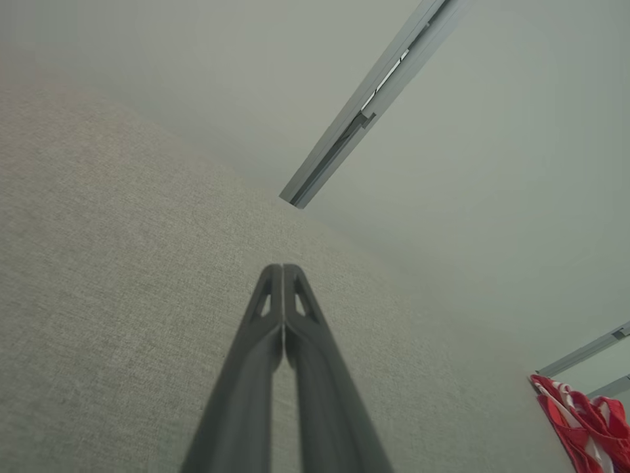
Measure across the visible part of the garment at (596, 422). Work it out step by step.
Physical span ≈ 9.0 cm
Edges: (561, 442), (623, 408)
Span in the image = √((623 - 561)² + (442 - 408)²) = 71 px
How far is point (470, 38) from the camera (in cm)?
56.2
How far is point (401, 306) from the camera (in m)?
0.396
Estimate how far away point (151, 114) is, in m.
0.654
